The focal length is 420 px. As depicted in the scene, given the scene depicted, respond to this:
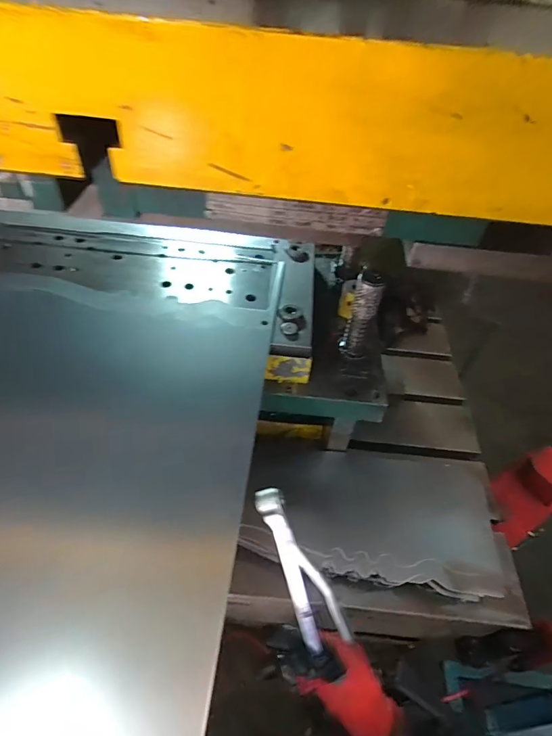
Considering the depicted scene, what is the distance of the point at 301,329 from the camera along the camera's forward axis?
65.7 centimetres

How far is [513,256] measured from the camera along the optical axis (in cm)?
35.7

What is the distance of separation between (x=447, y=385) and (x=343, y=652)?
2.481 ft

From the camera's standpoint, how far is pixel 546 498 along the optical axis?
3.792 feet

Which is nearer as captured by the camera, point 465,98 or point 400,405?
point 465,98

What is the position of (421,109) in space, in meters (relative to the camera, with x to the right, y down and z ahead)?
(0.080, -0.142, 0.230)

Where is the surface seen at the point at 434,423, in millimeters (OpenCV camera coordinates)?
(361, 126, 956)

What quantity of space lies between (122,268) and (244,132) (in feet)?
1.818

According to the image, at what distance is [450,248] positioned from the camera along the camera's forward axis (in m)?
0.353

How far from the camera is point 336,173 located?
0.258 metres

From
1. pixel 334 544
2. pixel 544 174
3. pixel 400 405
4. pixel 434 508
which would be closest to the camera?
pixel 544 174

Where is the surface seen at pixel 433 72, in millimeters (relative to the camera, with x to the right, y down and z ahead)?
(81, -153, 217)

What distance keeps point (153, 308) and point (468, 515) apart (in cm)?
63.3

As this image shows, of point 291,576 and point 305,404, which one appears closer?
point 291,576

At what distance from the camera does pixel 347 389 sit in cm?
69.9

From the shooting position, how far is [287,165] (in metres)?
0.261

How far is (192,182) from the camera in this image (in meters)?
0.278

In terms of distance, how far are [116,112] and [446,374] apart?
3.082ft

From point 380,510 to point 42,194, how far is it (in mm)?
705

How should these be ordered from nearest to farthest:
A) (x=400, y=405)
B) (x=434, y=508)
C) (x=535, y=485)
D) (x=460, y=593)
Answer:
(x=460, y=593), (x=434, y=508), (x=400, y=405), (x=535, y=485)

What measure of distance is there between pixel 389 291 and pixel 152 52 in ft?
2.808

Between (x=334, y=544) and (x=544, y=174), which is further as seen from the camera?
(x=334, y=544)

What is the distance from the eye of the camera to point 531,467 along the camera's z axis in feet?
3.840
